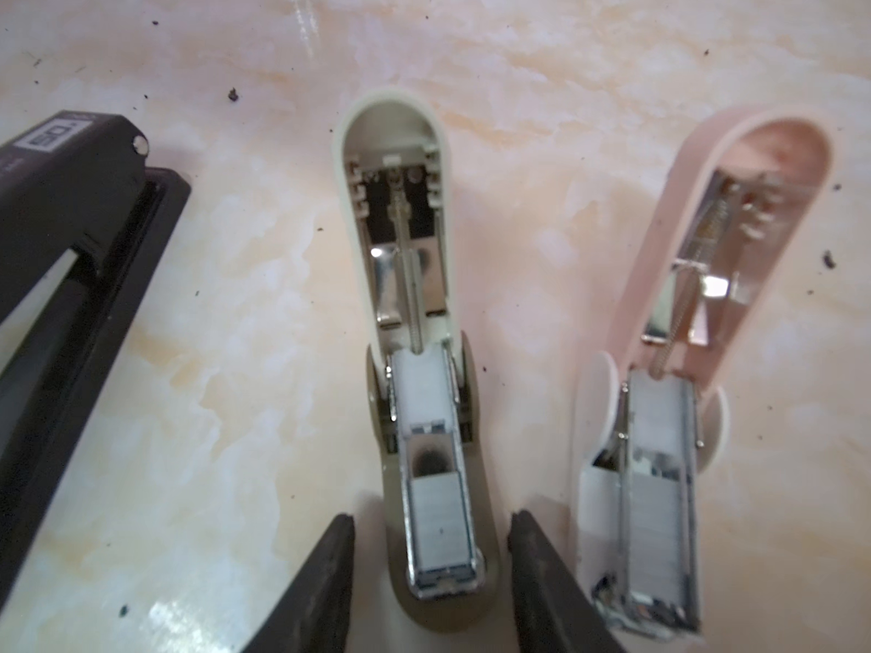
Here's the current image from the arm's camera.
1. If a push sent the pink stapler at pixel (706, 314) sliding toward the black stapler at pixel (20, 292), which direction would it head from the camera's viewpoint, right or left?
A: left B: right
A: left
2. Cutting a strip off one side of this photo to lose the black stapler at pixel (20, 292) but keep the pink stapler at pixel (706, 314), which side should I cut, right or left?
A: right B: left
B: left
